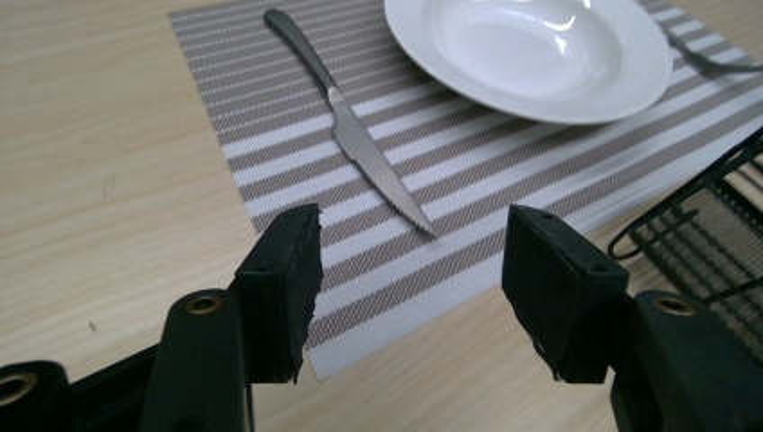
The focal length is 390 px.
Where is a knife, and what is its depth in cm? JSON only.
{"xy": [355, 135], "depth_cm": 25.1}
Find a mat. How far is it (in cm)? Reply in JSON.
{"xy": [297, 116], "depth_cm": 25.7}
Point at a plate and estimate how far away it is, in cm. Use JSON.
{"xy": [529, 54], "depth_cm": 30.8}
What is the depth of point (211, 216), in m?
0.21
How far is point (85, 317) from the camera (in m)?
0.18
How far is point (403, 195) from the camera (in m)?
0.23
